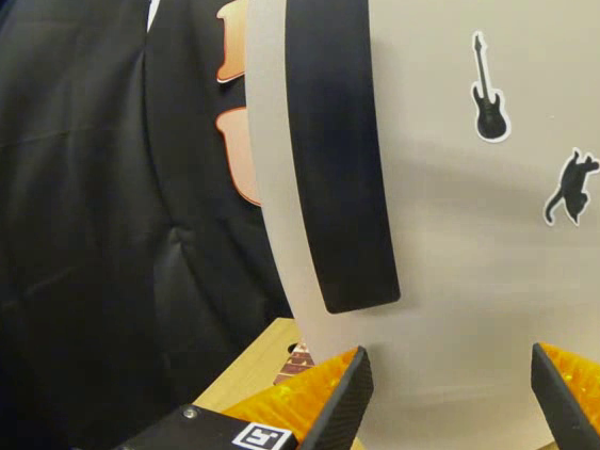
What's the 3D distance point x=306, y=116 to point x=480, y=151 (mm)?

roughly 61mm

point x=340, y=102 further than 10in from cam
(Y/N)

N

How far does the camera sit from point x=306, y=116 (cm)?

Roughly 10.6cm.

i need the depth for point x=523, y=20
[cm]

About 8.4cm from the camera.

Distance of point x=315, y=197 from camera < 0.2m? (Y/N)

Y

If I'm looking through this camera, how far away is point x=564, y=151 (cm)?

Close to 9.6cm.

